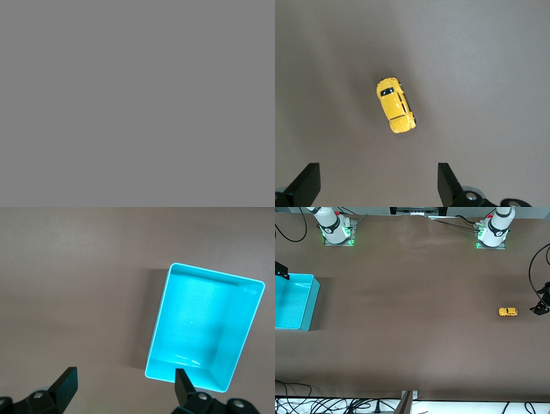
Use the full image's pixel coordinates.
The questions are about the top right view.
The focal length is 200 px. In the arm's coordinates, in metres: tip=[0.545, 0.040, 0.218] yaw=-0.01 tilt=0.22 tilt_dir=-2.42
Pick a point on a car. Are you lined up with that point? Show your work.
Car: pixel (395, 105)
Spot straight below the gripper: (404, 99)
Offset right in the picture ~ -0.013 m
Offset up in the picture ~ -0.007 m
Picture right, in the arm's axes = (cos(yaw), sin(yaw)) = (cos(-0.01), sin(-0.01)) = (1.000, -0.010)
Picture up, in the arm's axes = (-sin(yaw), cos(yaw)) = (0.010, 1.000)
Move = offset right * picture right + offset up * picture up = -0.013 * (1.000, -0.010) + (-0.007) * (0.010, 1.000) = (-0.013, -0.007) m
Goal = tip + move = (0.545, 0.040) + (-0.013, -0.007) = (0.532, 0.033) m
Distance to move = sqrt((-0.013)**2 + (-0.007)**2) = 0.015 m
Lined up (within 0.02 m)? 0.015 < 0.02, so yes
